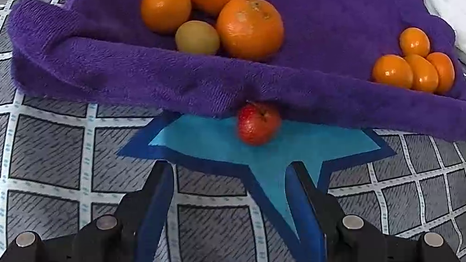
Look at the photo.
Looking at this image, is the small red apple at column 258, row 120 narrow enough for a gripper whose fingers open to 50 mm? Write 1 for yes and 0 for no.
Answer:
1
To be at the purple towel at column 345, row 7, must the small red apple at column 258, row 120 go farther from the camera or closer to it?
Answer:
farther
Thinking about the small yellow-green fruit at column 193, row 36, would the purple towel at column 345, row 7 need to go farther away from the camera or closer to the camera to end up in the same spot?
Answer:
closer
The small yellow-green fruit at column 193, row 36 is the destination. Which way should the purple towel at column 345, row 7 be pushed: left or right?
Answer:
left
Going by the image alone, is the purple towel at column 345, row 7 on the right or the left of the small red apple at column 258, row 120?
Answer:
right
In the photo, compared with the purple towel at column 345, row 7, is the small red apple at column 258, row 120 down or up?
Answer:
down
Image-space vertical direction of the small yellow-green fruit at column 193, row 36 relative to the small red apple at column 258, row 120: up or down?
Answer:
up
